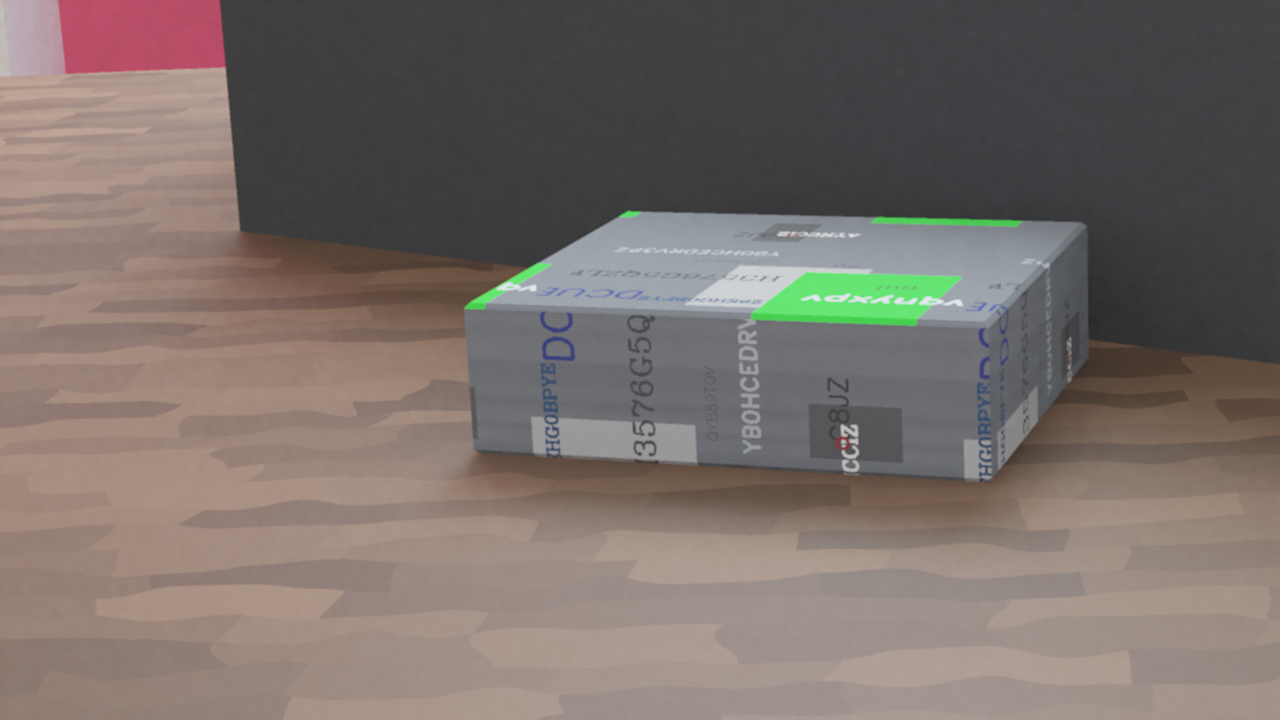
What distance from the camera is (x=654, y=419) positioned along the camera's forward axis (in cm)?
42.7

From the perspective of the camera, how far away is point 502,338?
433 mm

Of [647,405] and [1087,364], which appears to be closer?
[647,405]

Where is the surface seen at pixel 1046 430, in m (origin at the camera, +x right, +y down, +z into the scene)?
(0.065, 0.011, 0.437)

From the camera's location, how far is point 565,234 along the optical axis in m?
0.564

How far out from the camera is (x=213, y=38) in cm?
400.4

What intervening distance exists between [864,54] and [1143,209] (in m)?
0.063

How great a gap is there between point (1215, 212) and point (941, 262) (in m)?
0.056

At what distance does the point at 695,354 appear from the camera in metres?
0.422

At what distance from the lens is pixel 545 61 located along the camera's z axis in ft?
1.826

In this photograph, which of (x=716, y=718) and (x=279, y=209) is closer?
(x=716, y=718)

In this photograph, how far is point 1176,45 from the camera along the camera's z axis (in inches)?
18.37

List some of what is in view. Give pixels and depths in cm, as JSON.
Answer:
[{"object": "box", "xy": [784, 343], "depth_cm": 41.6}]

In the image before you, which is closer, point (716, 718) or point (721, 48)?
point (716, 718)

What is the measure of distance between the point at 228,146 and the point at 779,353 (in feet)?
1.161

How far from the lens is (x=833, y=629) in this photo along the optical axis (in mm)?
354

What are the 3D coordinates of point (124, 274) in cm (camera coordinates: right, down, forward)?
(-11.1, -1.8, 58.7)

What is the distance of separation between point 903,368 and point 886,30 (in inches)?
4.39
